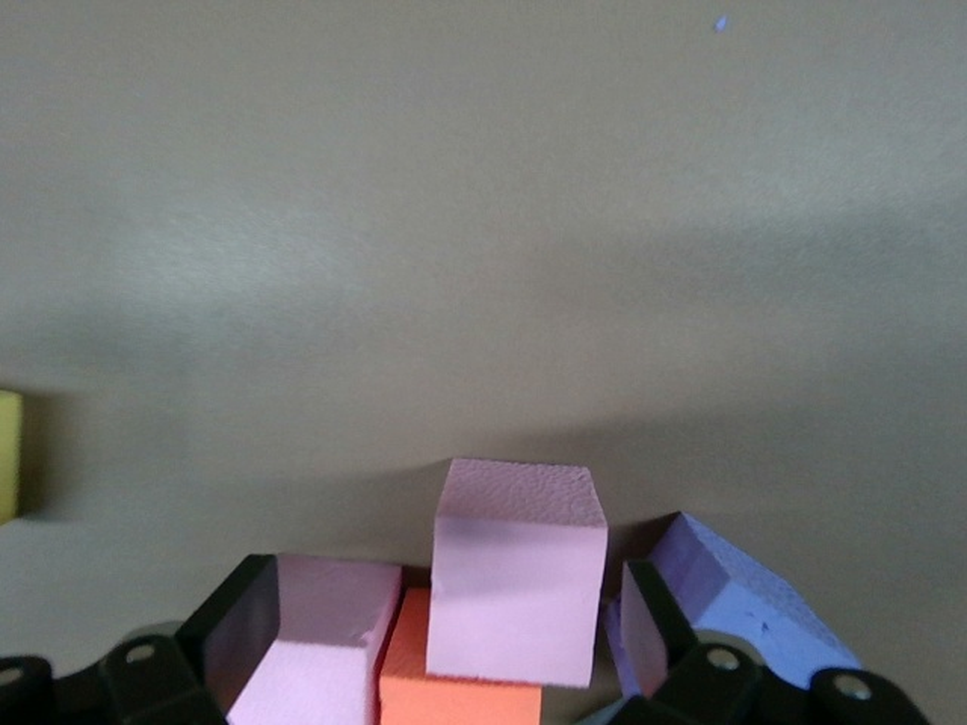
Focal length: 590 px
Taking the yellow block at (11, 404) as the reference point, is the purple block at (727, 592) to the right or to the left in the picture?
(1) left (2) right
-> 2
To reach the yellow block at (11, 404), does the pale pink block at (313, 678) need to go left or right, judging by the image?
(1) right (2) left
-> 2
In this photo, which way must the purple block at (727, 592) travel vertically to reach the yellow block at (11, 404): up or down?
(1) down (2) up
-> 2
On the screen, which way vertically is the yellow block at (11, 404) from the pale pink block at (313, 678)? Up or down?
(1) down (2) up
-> 2
